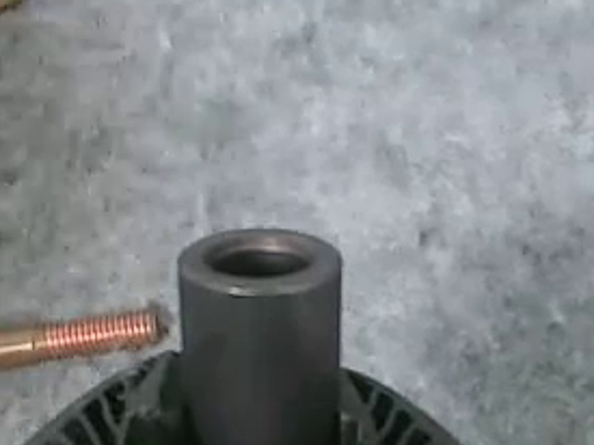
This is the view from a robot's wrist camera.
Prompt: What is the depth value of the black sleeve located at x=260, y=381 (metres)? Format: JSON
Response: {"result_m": 0.12}

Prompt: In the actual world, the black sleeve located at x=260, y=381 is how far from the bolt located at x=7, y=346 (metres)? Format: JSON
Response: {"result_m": 0.14}

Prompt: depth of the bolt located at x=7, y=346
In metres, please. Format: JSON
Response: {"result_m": 0.24}

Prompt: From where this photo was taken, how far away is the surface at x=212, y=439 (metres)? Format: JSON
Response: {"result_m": 0.12}

